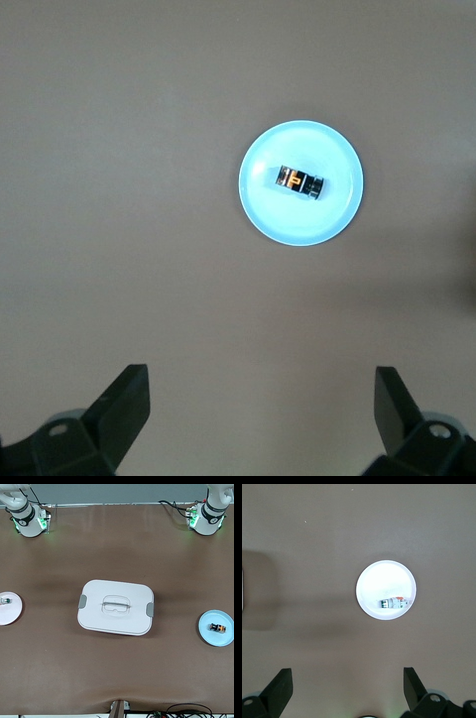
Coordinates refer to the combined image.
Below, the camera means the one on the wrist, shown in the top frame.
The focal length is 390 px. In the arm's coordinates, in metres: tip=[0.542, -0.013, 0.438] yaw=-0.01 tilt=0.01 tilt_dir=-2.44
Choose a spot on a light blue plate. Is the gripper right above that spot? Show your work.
Light blue plate: at (262, 203)
Where the gripper would land: (282, 253)
Gap right in the picture ≈ -0.030 m
Gap up in the picture ≈ 0.080 m
Picture right, in the arm's axes = (cos(yaw), sin(yaw)) = (cos(-0.01), sin(-0.01)) = (1.000, -0.010)
Picture up, in the arm's axes = (-sin(yaw), cos(yaw)) = (0.010, 1.000)
Move = gap right × picture right + gap up × picture up = -0.030 × (1.000, -0.010) + 0.080 × (0.010, 1.000) = (-0.029, 0.080) m
Target = tip + move = (0.542, -0.013) + (-0.029, 0.080) = (0.513, 0.067) m
Distance to move = √((-0.029)² + 0.080²) = 0.085 m
Lined up (within 0.02 m)? 0.085 ≥ 0.02, so no
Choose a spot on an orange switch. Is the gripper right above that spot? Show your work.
Orange switch: at (300, 181)
Where the gripper would land: (282, 253)
Gap right in the picture ≈ 0.029 m
Gap up in the picture ≈ 0.110 m
Picture right, in the arm's axes = (cos(yaw), sin(yaw)) = (cos(-0.01), sin(-0.01)) = (1.000, -0.010)
Picture up, in the arm's axes = (-sin(yaw), cos(yaw)) = (0.010, 1.000)
Move = gap right × picture right + gap up × picture up = 0.029 × (1.000, -0.010) + 0.110 × (0.010, 1.000) = (0.030, 0.110) m
Target = tip + move = (0.542, -0.013) + (0.030, 0.110) = (0.572, 0.097) m
Distance to move = √(0.030² + 0.110²) = 0.114 m
Lined up (within 0.02 m)? 0.114 ≥ 0.02, so no
